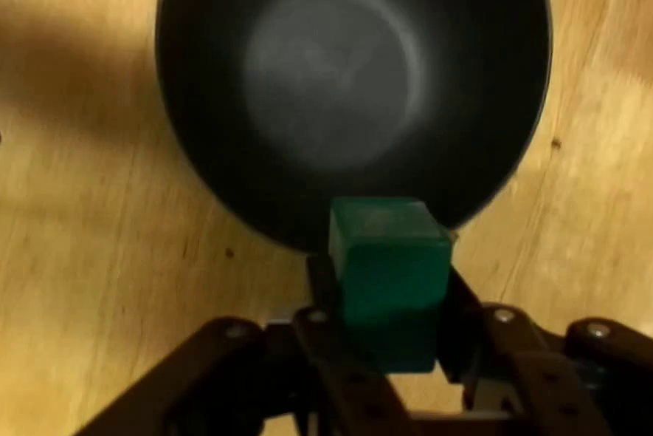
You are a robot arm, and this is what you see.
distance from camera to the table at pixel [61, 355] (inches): 11.5
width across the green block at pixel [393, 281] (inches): 1.1
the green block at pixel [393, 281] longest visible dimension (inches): 2.0
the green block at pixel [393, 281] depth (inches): 5.4
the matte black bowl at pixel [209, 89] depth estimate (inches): 10.6
